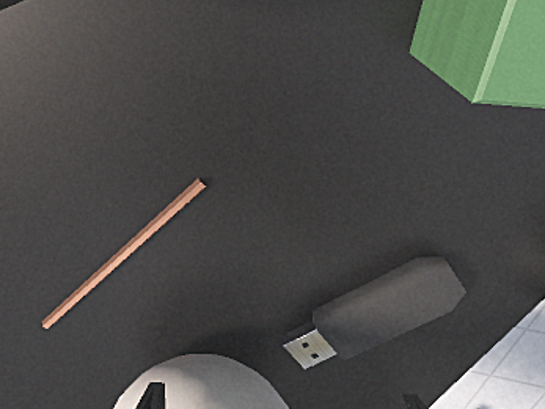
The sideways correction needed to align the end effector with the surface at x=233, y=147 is 0.5 inches left.
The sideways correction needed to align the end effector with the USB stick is 1.1 inches right.
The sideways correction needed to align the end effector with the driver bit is 1.6 inches left.
